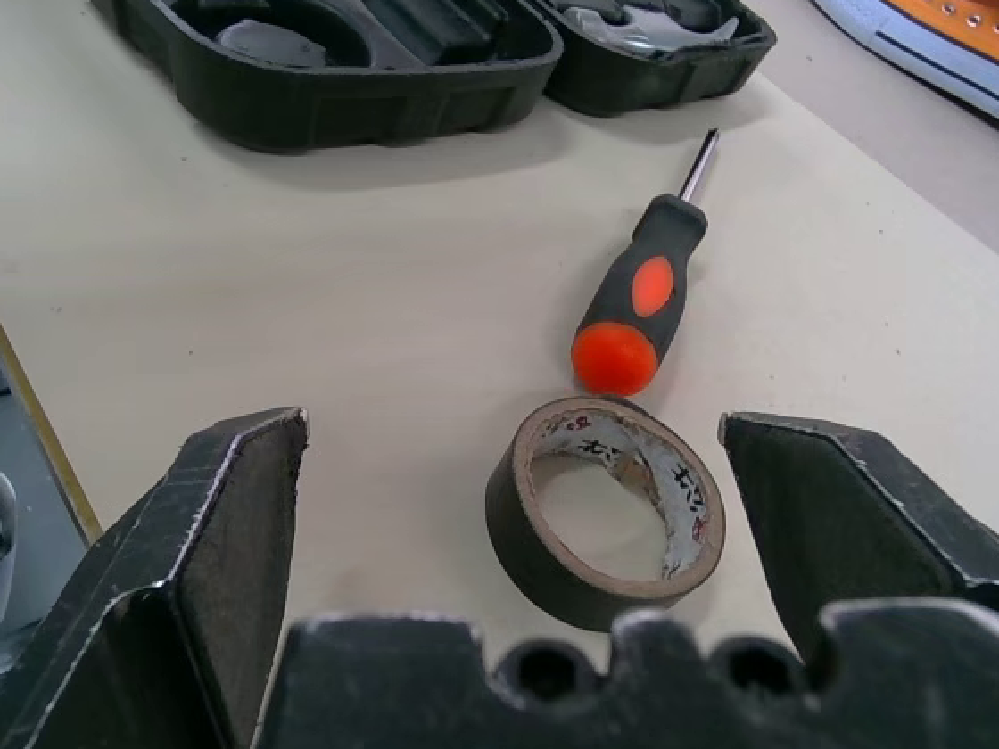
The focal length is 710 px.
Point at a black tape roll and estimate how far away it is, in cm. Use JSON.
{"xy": [603, 432], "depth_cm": 16.7}
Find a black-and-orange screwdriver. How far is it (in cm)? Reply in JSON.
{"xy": [627, 330], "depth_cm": 17.8}
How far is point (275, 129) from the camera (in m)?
0.20
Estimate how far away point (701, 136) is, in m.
0.30
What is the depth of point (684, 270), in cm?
21.0
